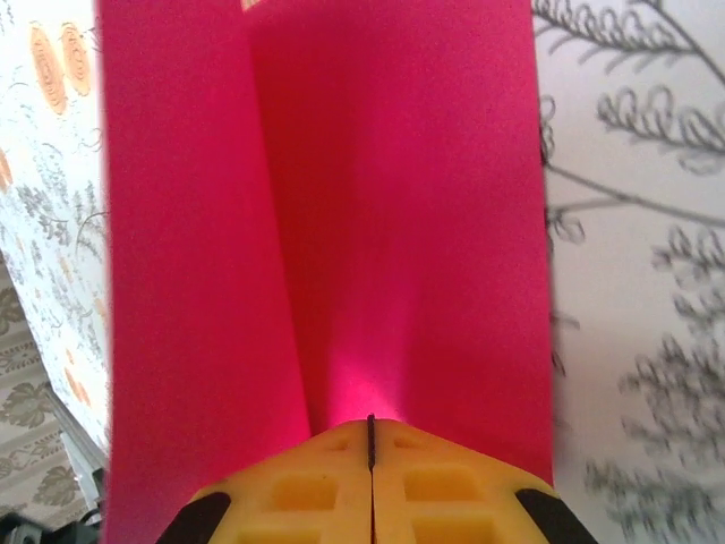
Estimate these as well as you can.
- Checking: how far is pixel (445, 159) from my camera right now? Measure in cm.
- 7cm
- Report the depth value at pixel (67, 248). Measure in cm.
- 27cm
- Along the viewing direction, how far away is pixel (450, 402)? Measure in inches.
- 3in
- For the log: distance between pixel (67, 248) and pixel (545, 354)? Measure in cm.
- 30cm
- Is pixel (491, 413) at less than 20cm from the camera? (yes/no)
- Yes
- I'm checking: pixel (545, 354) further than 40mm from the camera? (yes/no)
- Yes
